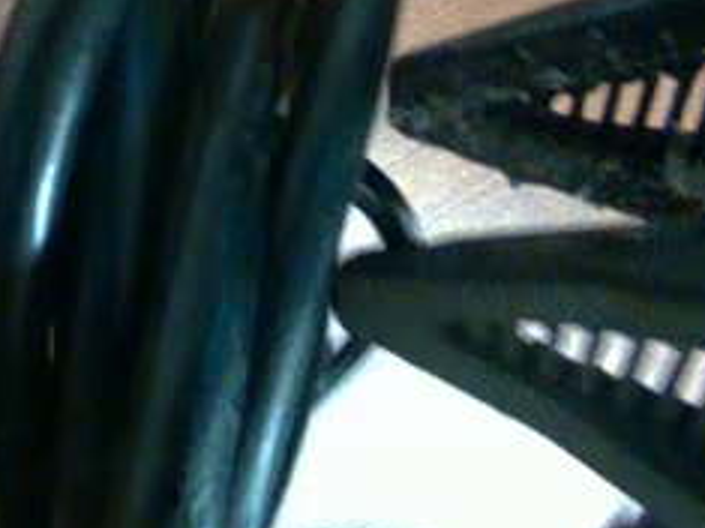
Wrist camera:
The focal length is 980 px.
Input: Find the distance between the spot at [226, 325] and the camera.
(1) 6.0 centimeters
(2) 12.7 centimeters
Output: (1)
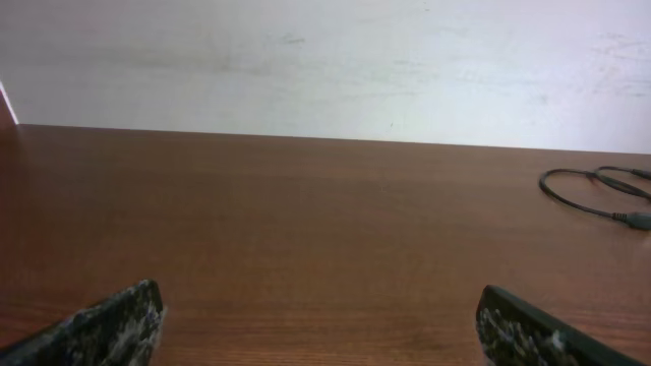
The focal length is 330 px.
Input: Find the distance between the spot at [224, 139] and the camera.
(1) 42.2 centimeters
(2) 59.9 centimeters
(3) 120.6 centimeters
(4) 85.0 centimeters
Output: (2)
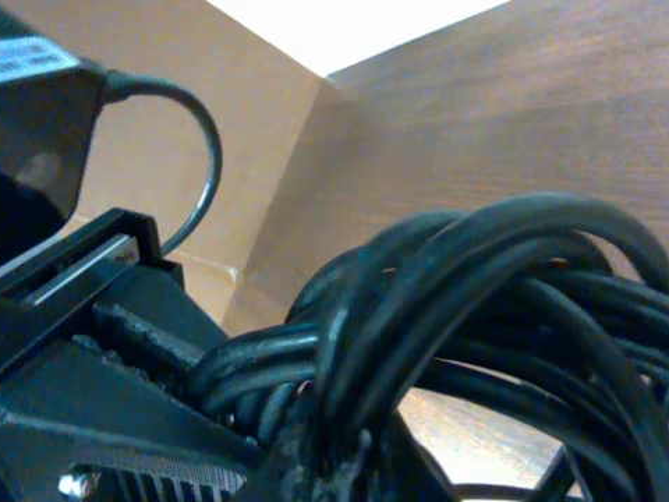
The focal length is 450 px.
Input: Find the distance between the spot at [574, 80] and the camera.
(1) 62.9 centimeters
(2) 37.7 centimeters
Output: (2)
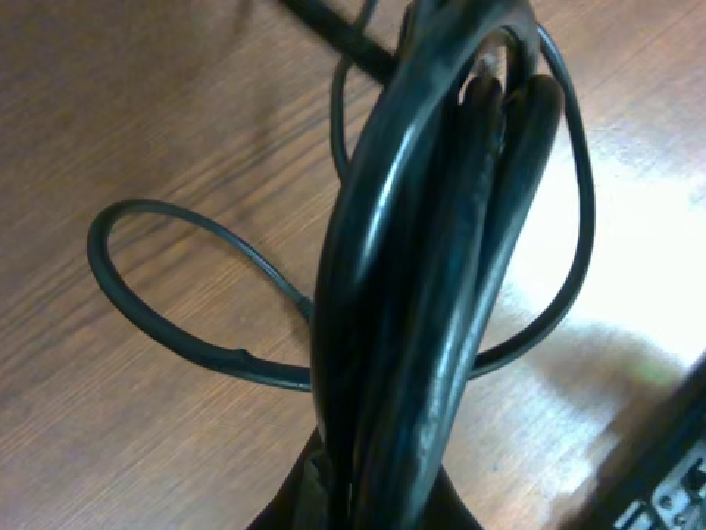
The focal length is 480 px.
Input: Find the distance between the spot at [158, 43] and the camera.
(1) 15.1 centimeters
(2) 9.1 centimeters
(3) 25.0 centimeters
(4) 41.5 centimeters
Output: (3)
